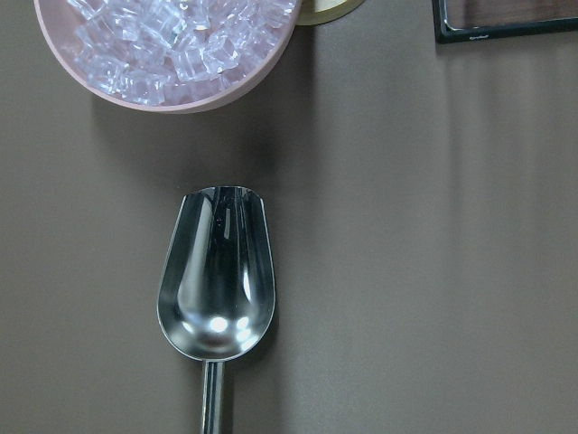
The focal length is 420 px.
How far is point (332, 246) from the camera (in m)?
0.373
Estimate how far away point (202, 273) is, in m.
0.354
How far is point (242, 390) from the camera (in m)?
0.376
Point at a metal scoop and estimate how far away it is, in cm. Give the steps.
Position in the image: (218, 285)
Edge pixels: (159, 297), (270, 320)
Size in pixels = sqrt((270 - 159)^2 + (320 - 297)^2) = 113 px
Real size ≈ 9.5 cm
Depth = focal length * real size / size in pixels = 420 * 9.5 / 113 = 35.3 cm
